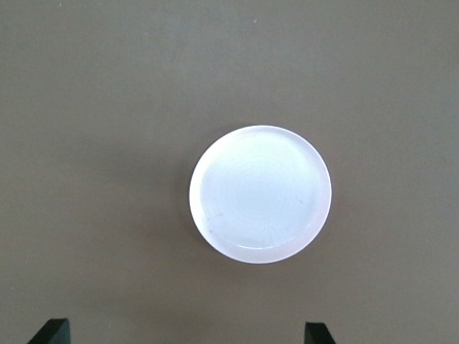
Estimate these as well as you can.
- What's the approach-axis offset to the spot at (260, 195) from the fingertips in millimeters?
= 373
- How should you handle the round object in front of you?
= Grip it gently by its rim and keep it level as you lift.
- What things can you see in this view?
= A round white plate on a plain brownish-grey surface, with two dark gripper tips at the bottom edge.
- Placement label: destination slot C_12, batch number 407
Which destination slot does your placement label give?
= C_12
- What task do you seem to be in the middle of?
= Possibly reaching to pick something up
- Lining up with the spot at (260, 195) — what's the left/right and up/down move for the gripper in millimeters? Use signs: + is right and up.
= (72, 4)
